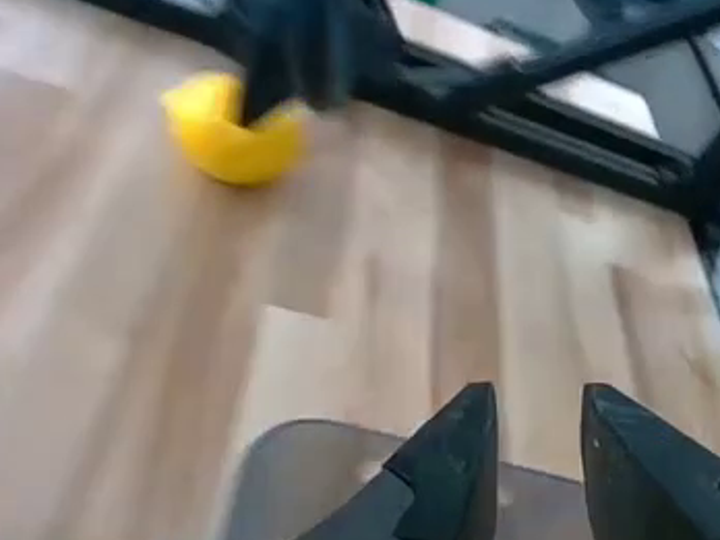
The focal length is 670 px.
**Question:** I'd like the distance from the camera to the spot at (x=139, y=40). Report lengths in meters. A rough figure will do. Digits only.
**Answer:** 0.46

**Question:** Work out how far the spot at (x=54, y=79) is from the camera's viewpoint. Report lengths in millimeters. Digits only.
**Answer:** 414

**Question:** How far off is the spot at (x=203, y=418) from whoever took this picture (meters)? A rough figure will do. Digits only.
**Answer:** 0.30

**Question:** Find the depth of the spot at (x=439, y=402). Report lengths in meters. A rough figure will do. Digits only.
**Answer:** 0.34

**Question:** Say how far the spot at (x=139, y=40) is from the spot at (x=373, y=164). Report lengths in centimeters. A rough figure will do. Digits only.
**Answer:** 16

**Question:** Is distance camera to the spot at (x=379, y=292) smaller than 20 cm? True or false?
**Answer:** false

